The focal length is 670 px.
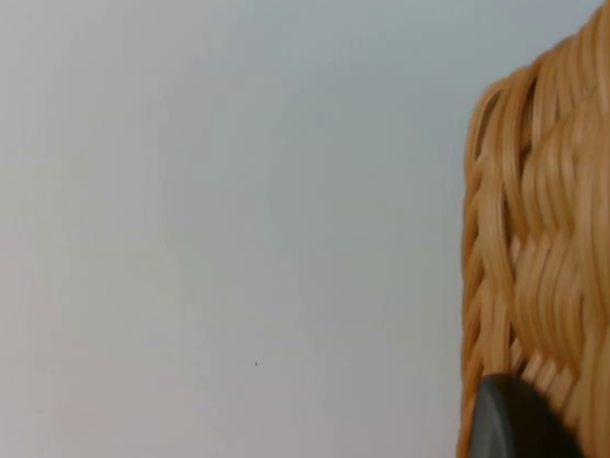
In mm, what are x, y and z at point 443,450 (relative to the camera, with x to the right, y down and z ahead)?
(55, 88, 269)

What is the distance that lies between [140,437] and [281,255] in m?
0.083

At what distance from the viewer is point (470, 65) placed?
1.048 ft

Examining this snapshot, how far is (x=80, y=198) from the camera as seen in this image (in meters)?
0.235

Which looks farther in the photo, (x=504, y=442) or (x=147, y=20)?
(x=147, y=20)

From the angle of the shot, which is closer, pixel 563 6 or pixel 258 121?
pixel 258 121

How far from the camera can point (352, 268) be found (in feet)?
0.893

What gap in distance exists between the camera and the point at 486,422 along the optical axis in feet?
0.367

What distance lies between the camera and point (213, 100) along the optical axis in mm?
263

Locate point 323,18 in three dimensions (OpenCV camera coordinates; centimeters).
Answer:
(0.8, -9.1, 29.2)

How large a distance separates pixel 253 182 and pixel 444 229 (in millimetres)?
87

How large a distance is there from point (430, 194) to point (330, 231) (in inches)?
2.02

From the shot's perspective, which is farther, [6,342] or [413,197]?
[413,197]

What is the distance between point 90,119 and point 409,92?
0.139m

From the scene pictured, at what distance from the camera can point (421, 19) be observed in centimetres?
31.4

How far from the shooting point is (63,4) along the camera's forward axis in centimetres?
24.6

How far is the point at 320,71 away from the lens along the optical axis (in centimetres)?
28.5

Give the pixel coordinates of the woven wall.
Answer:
[551,250]
